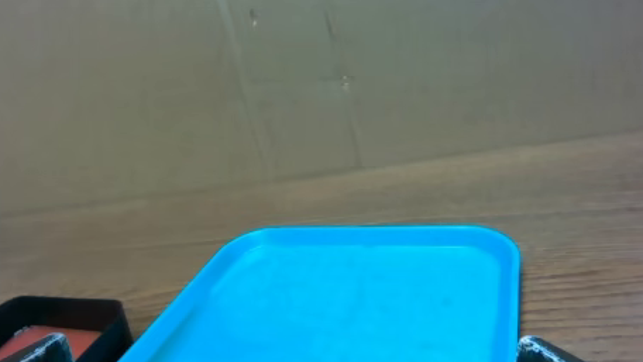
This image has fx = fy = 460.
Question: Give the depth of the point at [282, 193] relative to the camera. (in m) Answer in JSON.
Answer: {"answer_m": 0.637}

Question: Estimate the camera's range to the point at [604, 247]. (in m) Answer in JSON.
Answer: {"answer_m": 0.381}

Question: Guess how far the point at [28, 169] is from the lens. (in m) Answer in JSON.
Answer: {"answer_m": 0.822}

